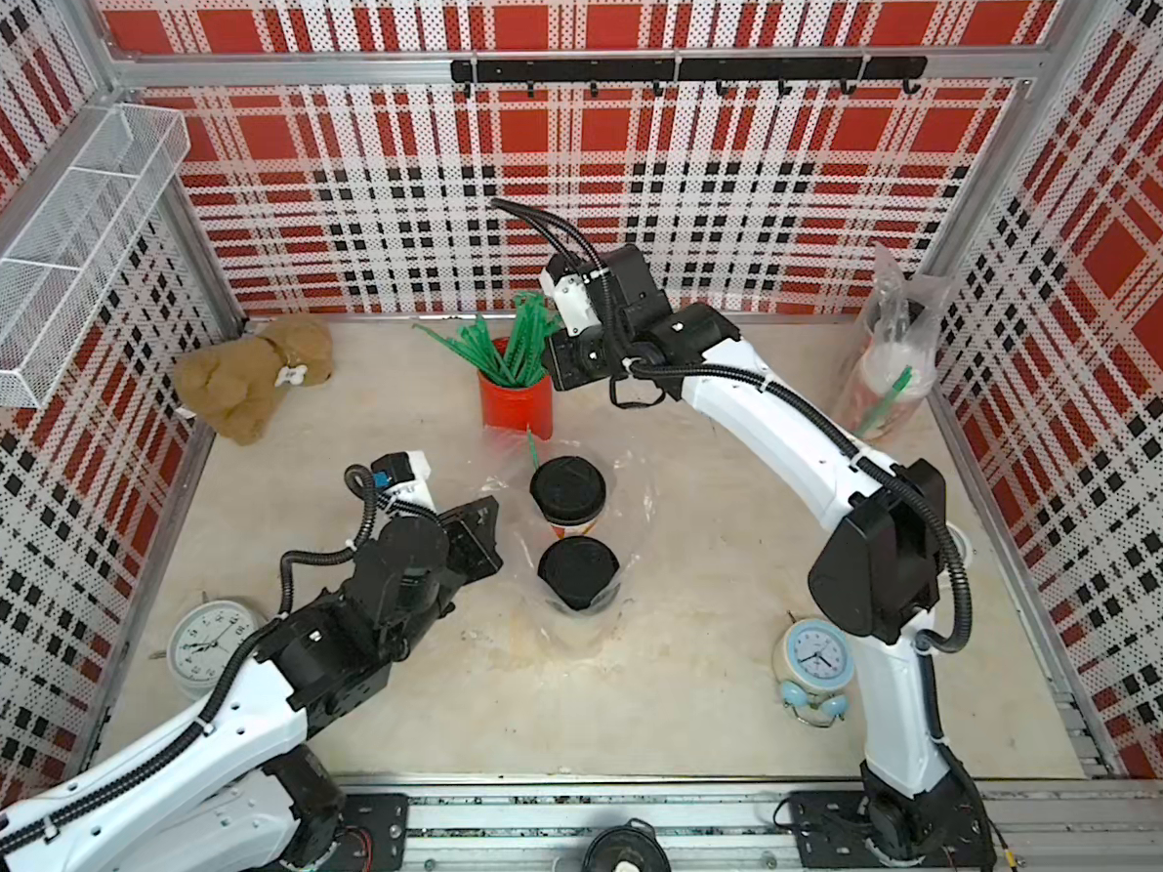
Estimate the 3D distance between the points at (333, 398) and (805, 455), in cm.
79.8
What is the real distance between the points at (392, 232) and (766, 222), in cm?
59.9
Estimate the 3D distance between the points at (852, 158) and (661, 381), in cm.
62.5
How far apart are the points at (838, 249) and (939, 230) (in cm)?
15.0
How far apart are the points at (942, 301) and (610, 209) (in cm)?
49.0
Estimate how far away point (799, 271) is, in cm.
121.6
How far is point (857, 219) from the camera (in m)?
1.128
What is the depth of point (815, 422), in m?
0.561
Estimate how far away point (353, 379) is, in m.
1.146
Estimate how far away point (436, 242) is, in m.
1.174
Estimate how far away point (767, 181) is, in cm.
108.2
